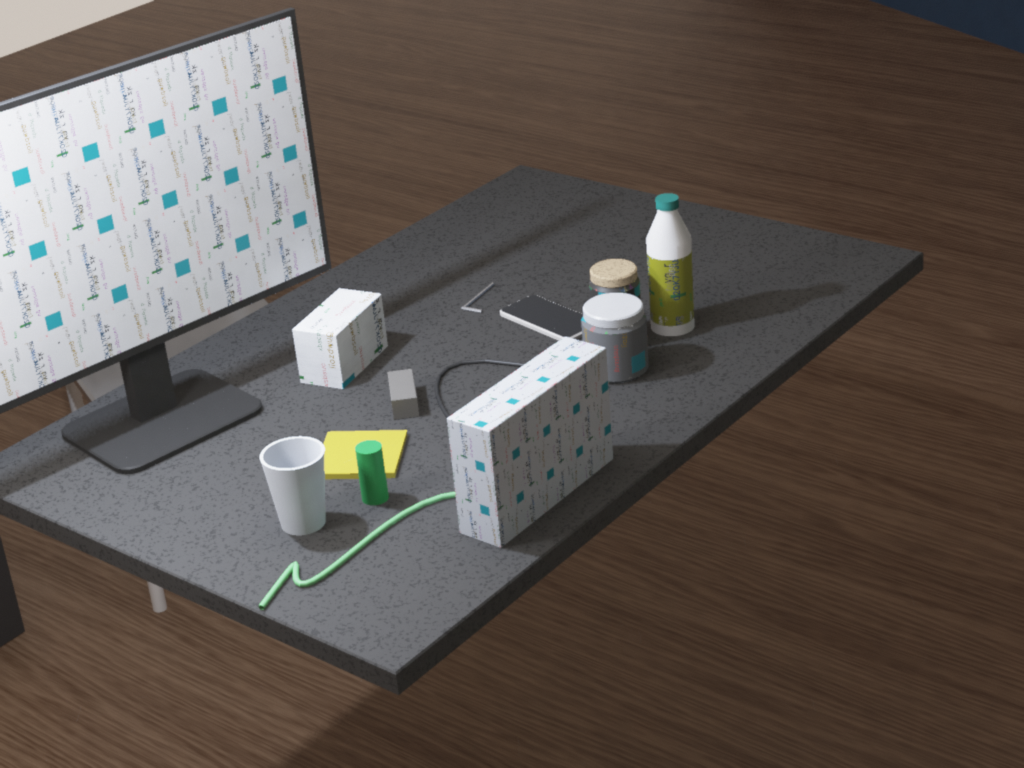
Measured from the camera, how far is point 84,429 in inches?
91.03

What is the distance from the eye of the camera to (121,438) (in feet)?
7.49

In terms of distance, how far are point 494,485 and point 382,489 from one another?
7.44 inches

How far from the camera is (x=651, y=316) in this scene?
2.44 metres

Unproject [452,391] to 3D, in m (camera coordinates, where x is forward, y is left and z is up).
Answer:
(2.342, 0.077, -0.010)

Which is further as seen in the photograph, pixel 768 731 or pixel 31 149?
pixel 768 731

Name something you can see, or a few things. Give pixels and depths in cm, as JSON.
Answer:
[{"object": "monitor", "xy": [154, 228], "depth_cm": 222.7}, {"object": "cup", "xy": [297, 483], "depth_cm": 202.7}]

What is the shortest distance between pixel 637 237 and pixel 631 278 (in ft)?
1.21

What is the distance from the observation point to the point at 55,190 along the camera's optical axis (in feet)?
6.94

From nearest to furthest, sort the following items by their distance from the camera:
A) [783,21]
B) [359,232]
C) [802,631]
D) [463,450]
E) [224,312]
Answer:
[463,450] → [224,312] → [802,631] → [359,232] → [783,21]

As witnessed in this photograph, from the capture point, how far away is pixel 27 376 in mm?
2165

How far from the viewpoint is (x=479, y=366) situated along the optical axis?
2.40 m

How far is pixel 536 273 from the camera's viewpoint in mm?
2636

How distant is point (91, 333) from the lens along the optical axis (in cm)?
221.0

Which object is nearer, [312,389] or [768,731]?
[312,389]

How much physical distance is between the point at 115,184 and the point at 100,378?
1401mm

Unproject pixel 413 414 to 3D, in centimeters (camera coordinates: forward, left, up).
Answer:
(228.7, 12.5, -3.9)

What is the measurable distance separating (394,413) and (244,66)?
1.544 feet
